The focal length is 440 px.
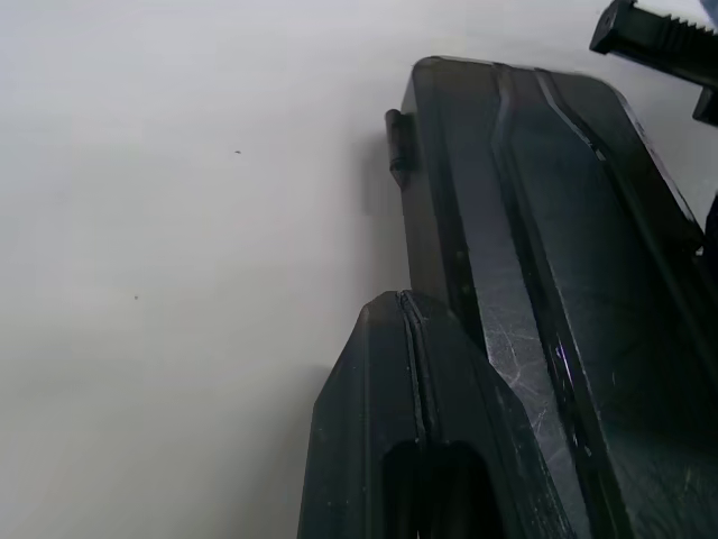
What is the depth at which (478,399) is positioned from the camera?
62 millimetres

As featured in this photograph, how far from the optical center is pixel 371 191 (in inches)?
5.57

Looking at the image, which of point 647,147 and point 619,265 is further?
point 647,147

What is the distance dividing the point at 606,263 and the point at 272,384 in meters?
0.09

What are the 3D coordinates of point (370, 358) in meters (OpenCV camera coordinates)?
(0.002, 0.013, 0.066)

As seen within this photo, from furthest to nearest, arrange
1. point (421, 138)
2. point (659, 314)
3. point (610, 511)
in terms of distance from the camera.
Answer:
point (421, 138) → point (659, 314) → point (610, 511)

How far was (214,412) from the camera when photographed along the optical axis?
95mm

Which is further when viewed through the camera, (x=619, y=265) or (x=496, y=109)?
(x=496, y=109)

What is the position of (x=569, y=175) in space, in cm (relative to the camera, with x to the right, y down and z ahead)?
(6.0, -2.7, 12.5)

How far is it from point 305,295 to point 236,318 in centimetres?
1.8

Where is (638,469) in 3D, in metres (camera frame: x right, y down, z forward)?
(0.050, 0.036, 0.078)

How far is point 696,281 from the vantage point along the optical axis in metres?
0.11

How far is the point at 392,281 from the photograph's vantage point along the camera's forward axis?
0.12 metres

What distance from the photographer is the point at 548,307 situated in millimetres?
96

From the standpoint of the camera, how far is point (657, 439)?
0.08 metres

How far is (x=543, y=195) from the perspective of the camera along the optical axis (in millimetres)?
118

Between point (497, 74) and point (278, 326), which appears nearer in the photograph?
point (278, 326)

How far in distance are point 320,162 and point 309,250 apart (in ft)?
0.12

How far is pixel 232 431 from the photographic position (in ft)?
0.30

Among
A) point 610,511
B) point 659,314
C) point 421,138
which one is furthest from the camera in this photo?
point 421,138

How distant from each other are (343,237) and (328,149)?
37 millimetres

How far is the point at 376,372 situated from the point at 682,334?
79mm
